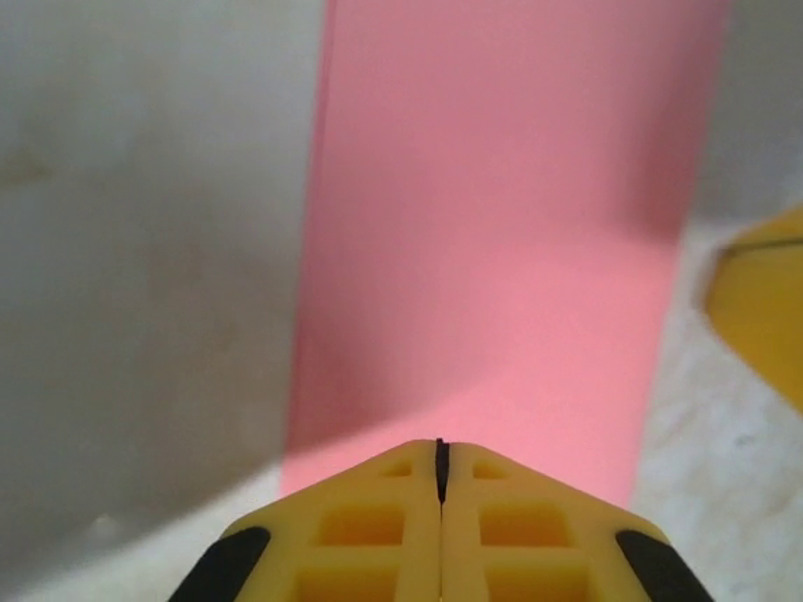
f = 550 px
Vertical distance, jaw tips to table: 1.9 cm
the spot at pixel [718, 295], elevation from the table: 3.4 cm
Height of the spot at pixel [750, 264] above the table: 3.9 cm
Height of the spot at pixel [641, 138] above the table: 0.0 cm
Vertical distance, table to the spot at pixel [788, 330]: 4.7 cm
